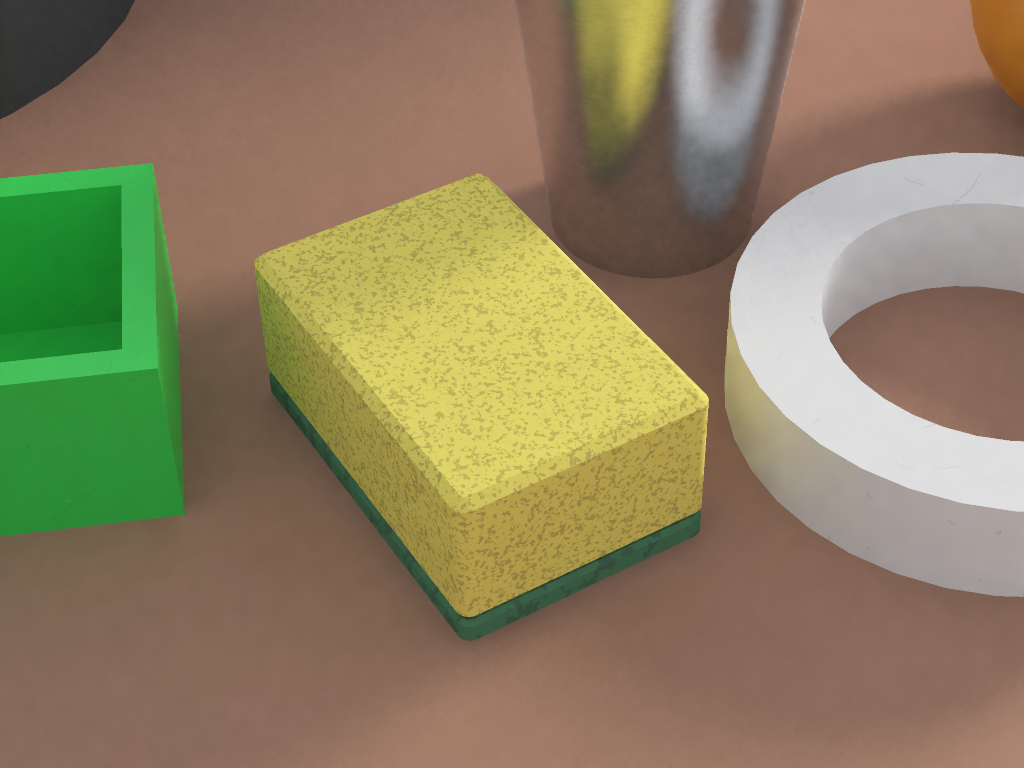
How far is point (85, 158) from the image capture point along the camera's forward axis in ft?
1.646

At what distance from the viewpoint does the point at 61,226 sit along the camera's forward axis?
16.95 inches

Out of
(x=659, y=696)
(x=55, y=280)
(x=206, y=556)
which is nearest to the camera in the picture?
(x=659, y=696)

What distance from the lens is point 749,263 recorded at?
16.88 inches

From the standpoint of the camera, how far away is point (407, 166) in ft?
1.631

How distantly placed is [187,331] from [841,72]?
0.189 meters

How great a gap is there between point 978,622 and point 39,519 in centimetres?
18.8

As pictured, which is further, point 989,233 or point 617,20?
point 989,233

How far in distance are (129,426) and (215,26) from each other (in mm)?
188

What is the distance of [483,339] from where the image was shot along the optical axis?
1.280 feet

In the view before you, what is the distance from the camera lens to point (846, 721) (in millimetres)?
368

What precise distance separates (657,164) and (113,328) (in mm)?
127

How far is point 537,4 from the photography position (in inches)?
16.49

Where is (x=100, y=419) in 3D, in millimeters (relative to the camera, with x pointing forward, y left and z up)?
(389, 80, -7)

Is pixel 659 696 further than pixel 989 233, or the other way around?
pixel 989 233

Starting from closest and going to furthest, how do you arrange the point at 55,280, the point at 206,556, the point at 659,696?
the point at 659,696 < the point at 206,556 < the point at 55,280

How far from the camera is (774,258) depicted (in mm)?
430

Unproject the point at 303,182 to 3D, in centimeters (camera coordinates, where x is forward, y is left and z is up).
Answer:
(49.3, 5.2, 5.0)

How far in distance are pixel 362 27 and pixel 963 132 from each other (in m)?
0.164

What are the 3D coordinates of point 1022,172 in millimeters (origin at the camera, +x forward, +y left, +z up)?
(451, -116, 48)

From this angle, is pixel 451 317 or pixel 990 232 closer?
pixel 451 317

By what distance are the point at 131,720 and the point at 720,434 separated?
137 millimetres

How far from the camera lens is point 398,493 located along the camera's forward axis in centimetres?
38.3
